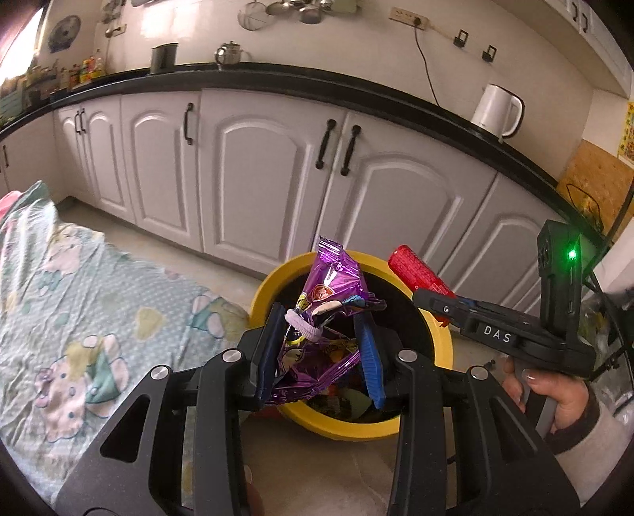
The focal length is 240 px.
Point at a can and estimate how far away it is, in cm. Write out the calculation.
Location: (416, 270)
Opposite edges: (409, 289), (430, 268)
Size in the image = √((430 − 409)² + (289 − 268)²) = 30 px
Physical size ≈ 2.9 cm
Distance from the camera = focal length × physical size ÷ size in the image = 240 × 2.9 ÷ 30 = 23.2 cm
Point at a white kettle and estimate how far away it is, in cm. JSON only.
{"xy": [497, 111], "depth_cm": 62.2}
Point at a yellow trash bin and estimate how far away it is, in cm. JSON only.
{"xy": [270, 278], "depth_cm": 31.5}
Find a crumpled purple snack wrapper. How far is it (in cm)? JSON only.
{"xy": [329, 318], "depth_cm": 10.6}
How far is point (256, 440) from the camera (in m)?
0.196
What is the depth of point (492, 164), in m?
0.448
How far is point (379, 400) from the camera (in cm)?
6.3
